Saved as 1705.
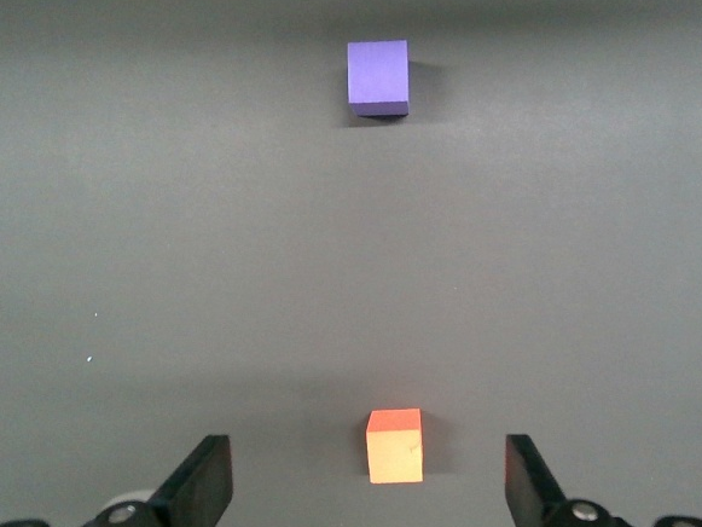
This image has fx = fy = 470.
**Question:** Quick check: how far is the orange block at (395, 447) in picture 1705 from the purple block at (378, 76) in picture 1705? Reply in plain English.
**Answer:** Just about 40.6 cm.

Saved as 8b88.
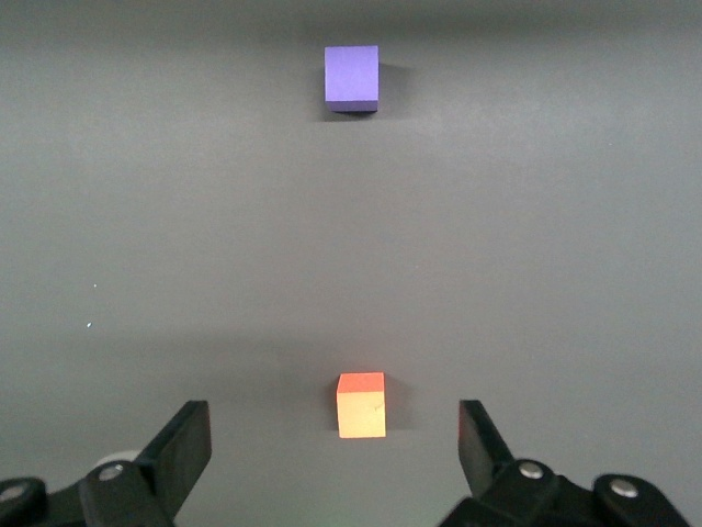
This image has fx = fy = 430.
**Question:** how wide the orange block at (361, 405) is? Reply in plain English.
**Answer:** Around 6.4 cm, I'd say.

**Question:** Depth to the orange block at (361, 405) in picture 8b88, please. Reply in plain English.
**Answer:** Roughly 55.1 cm from the viewpoint.

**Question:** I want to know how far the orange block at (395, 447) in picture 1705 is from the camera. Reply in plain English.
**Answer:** Roughly 53.5 cm from the viewpoint.

